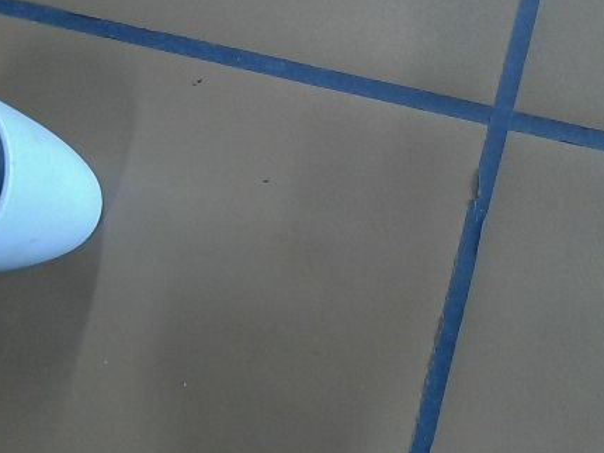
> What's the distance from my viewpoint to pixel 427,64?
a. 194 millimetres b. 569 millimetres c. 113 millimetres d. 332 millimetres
d. 332 millimetres
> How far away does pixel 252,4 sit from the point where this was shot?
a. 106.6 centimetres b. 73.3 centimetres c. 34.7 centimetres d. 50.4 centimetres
c. 34.7 centimetres
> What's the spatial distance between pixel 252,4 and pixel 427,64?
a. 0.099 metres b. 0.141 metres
a. 0.099 metres
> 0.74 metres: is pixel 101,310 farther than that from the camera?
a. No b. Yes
a. No
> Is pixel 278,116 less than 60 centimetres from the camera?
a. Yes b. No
a. Yes
